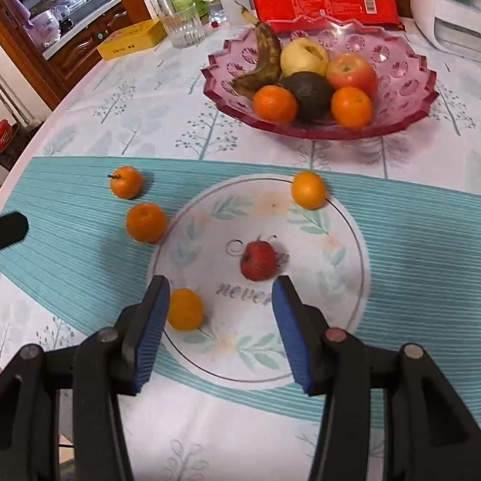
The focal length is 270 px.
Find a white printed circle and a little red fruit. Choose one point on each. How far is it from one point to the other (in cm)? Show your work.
White printed circle: at (235, 350), depth ~ 20.5 cm
Little red fruit: at (258, 265), depth ~ 21.1 cm
Gap across the image ~ 7.4 cm
Depth gap = 21.1 - 20.5 = 0.6 cm
Distance = sqrt(gap across the image**2 + depth gap**2) = sqrt(7.4**2 + 0.6**2) = 7.4 cm
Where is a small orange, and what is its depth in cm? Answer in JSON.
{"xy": [352, 109], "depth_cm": 23.7}
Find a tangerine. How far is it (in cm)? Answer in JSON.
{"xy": [275, 105], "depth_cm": 24.7}
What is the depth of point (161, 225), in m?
0.26
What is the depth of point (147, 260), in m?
0.27
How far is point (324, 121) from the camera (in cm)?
27.9
